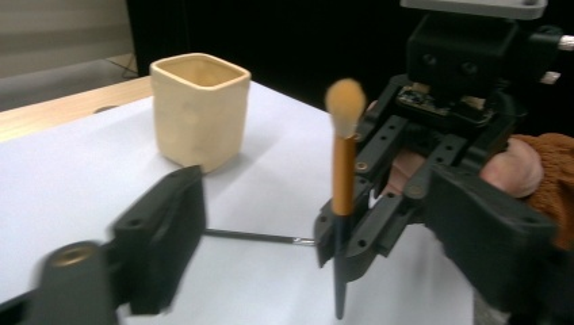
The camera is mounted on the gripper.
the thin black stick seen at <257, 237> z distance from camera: 11.1 in
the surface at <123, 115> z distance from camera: 15.9 in
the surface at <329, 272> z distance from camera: 10.7 in
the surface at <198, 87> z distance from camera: 10.8 in
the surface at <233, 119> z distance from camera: 12.8 in
